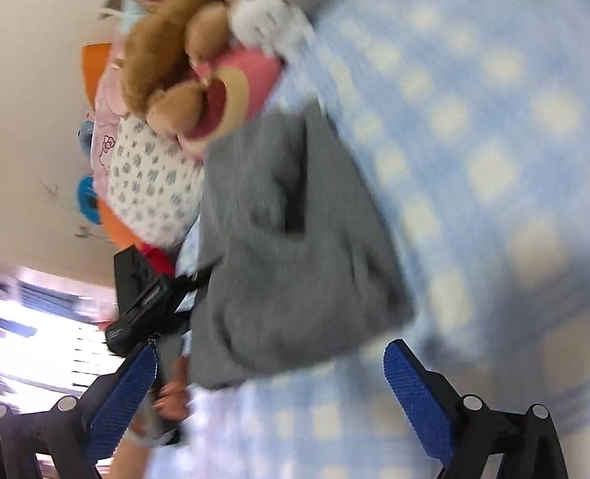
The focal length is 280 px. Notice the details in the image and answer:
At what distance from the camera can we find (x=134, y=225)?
32.07 inches

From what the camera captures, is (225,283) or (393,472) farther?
(225,283)

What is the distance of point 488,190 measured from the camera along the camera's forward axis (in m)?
0.125

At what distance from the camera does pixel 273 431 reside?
0.220 m

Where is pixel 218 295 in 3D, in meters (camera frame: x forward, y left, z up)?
(0.189, 0.054, -0.039)

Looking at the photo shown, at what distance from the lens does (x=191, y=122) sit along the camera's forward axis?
1.754 feet

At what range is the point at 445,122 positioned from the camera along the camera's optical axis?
154mm

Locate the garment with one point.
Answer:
[294, 256]

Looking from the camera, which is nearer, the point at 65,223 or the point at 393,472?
the point at 393,472

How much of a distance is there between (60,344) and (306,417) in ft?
10.710

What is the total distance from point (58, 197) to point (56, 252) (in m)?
0.350

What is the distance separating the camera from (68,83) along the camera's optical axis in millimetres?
777

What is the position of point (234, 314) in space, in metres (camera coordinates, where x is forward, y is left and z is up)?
(0.179, 0.040, -0.050)

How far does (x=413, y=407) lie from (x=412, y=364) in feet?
0.054

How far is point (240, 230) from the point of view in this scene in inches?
8.13

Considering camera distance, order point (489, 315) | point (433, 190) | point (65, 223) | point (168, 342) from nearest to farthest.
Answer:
1. point (489, 315)
2. point (433, 190)
3. point (168, 342)
4. point (65, 223)

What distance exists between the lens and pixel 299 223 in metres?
0.220

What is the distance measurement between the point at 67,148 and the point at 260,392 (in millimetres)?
1522
